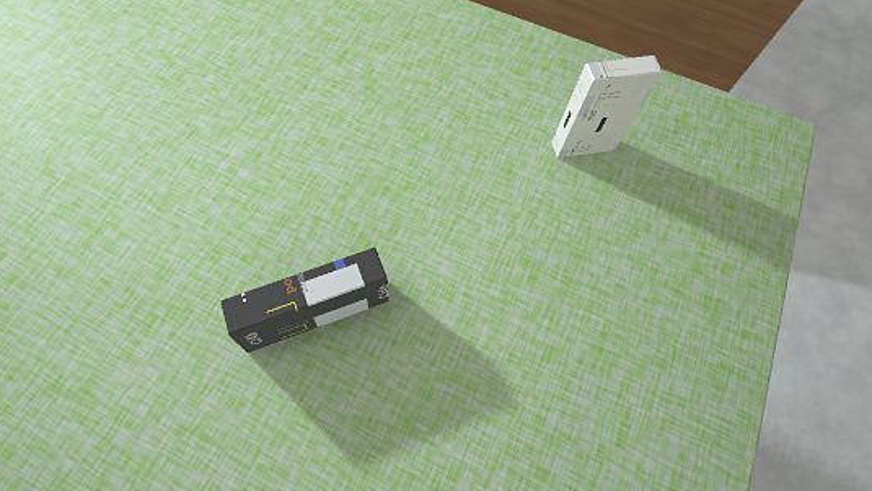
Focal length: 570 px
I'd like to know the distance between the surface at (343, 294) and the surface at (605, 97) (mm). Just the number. 181
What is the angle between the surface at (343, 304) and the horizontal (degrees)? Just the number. 90
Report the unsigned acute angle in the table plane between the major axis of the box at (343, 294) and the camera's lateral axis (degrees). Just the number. 22
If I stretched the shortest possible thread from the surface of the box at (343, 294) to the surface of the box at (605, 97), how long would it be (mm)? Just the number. 141
